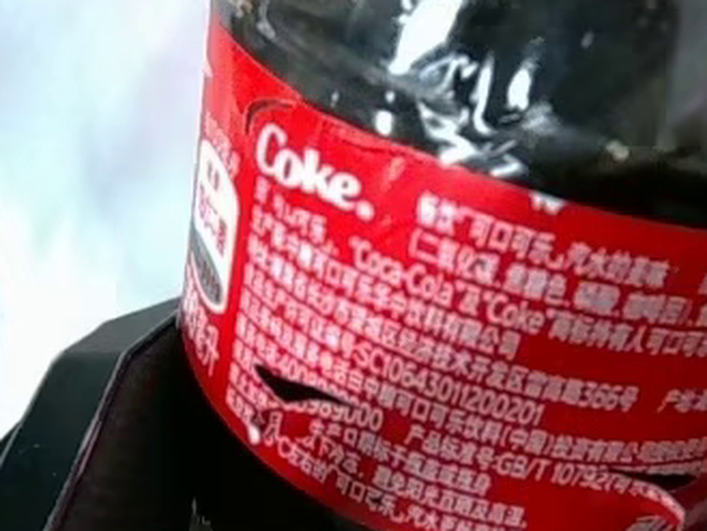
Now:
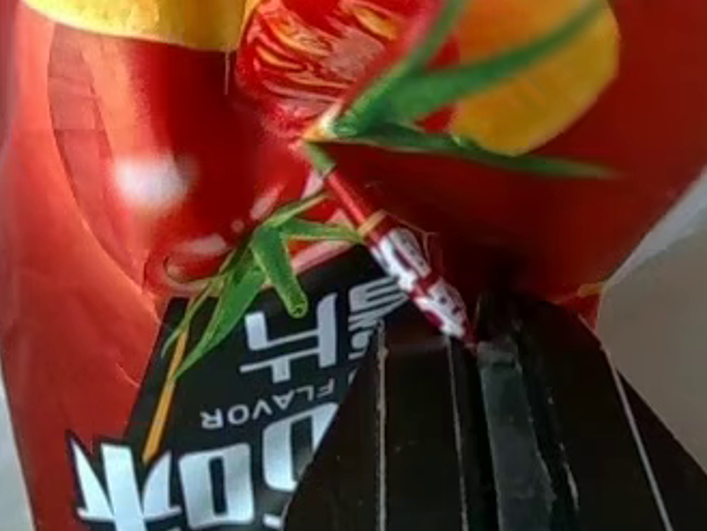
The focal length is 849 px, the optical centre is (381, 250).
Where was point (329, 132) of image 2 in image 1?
moved
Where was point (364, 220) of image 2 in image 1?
moved
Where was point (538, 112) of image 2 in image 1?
moved
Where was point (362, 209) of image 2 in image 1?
moved
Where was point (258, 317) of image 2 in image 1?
out of view
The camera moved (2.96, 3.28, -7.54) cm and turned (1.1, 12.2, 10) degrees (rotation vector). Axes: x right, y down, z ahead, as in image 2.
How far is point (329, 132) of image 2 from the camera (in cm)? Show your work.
Same point in image 1: it moved, so can't triangulate
Estimated depth ≈ 7.6 cm
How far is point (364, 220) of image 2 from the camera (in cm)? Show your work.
Same point in image 1: it moved, so can't triangulate
Estimated depth ≈ 7.8 cm
